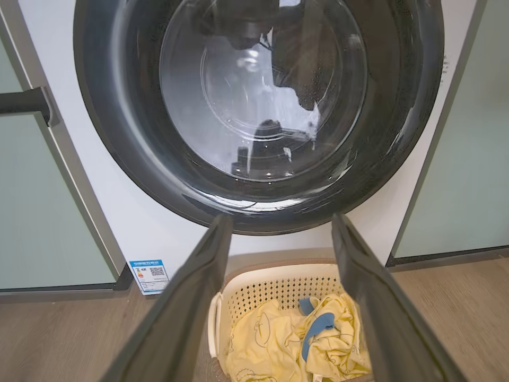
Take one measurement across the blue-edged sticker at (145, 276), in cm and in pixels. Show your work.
Real span: about 7.3 cm
Endpoints: (134, 277), (167, 275)
Apparent span = sqrt((167 - 134)^2 + (277 - 275)^2) = 33 px
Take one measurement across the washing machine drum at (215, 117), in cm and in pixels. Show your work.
Real span: about 47.5 cm
Endpoints: (91, 117), (428, 117)
Apparent span = 428 - 91 = 337 px
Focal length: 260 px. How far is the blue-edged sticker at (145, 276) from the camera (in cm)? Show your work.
Distance = focal length * real span / apparent span = 260 * 7.3 / 33 = 57.5 cm
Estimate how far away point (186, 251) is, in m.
0.546
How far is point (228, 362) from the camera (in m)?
0.441
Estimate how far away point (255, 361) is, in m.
0.454
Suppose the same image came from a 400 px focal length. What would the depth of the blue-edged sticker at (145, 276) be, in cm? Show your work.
Distance = focal length * real span / apparent span = 400 * 7.3 / 33 = 88.5 cm
